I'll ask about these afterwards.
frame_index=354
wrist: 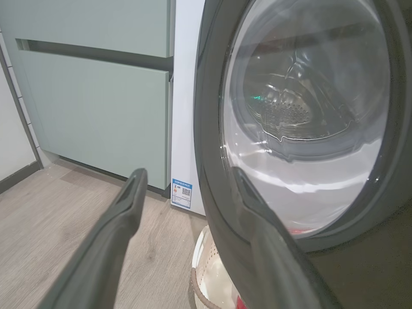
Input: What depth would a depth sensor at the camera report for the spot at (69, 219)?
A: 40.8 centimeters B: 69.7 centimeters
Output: B
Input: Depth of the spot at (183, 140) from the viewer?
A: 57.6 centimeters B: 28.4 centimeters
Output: A
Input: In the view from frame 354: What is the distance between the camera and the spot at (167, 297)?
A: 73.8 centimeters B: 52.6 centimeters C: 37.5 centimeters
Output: B
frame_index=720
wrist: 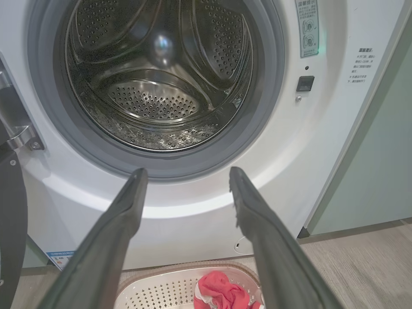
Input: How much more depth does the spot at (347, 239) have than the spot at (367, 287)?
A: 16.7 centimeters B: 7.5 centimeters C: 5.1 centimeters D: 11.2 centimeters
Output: D
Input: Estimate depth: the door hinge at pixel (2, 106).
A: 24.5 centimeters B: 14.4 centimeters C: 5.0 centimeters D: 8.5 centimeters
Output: A
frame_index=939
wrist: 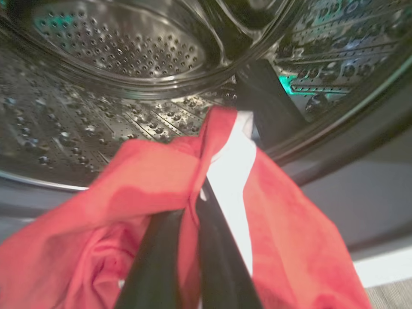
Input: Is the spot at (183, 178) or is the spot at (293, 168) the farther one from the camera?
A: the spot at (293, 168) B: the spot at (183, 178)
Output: A
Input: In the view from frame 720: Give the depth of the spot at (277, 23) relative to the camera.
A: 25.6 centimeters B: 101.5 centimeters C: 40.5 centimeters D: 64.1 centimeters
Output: A
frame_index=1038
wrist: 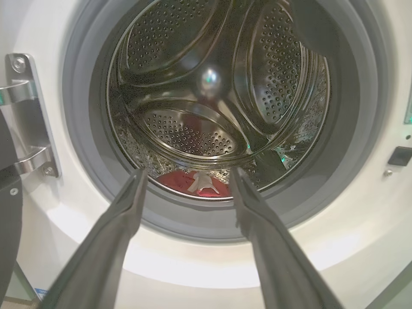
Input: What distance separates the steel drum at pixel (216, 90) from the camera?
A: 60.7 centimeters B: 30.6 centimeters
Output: A
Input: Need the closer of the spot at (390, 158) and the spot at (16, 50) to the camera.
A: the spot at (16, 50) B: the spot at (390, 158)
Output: A
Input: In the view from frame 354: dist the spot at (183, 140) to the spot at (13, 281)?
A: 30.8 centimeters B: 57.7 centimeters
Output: B
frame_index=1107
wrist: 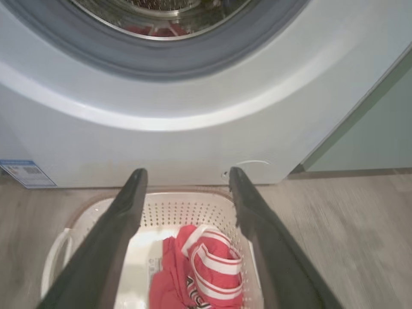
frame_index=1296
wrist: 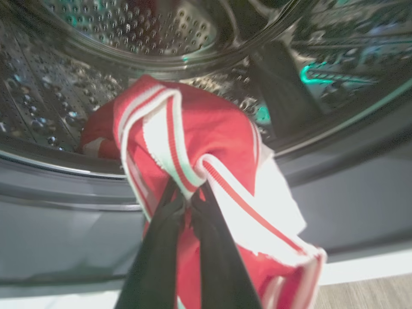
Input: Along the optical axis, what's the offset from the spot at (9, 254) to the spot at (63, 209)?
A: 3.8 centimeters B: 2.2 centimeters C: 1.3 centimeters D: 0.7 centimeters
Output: A
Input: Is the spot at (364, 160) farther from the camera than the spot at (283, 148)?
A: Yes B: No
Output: B
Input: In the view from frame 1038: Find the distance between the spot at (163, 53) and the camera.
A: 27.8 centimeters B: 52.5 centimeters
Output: B
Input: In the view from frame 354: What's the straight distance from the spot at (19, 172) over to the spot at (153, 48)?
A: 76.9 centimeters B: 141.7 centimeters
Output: A
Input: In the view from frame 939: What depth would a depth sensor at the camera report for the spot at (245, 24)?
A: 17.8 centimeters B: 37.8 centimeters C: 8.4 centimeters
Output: B
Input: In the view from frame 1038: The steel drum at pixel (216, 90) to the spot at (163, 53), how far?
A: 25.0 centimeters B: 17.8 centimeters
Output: B
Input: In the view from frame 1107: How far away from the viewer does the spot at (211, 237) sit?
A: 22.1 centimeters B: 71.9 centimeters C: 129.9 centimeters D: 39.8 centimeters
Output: D
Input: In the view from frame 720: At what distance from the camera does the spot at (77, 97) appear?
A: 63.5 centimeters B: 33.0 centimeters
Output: B
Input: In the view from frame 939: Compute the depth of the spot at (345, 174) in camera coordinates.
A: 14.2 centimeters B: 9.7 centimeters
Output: A
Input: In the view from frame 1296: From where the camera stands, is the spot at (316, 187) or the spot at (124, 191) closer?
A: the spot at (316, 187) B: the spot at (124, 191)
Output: A
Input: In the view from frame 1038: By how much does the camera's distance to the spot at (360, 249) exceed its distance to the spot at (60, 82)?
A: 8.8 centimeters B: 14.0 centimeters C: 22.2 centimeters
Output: A
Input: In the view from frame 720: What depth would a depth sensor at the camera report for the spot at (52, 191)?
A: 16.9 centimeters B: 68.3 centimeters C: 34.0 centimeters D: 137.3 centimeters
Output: C
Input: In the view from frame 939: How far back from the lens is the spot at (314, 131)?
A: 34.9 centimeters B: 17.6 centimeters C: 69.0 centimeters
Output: B
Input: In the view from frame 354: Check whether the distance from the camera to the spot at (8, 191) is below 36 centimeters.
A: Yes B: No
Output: B
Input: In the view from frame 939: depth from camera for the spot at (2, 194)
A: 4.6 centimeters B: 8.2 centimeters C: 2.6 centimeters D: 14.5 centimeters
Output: D
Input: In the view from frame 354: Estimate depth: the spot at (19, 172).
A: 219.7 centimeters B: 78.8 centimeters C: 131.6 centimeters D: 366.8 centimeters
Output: B
